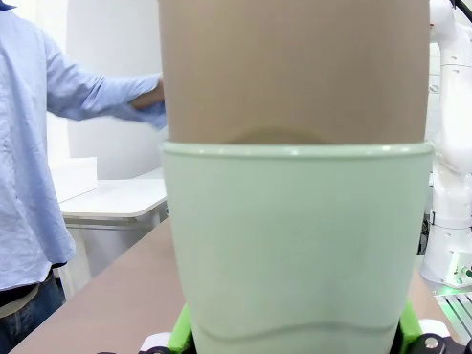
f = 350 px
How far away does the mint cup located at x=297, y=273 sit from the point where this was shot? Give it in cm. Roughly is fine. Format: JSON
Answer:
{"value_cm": 7}
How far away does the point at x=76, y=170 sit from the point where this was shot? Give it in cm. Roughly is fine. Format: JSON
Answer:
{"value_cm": 144}
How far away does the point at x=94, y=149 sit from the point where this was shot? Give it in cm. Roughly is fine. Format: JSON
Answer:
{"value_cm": 208}
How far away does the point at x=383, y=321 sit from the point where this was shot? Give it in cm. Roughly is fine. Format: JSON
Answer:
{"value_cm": 8}
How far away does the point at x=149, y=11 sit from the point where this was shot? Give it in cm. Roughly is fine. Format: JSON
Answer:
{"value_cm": 288}
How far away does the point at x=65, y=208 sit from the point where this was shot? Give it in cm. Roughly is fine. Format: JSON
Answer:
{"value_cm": 120}
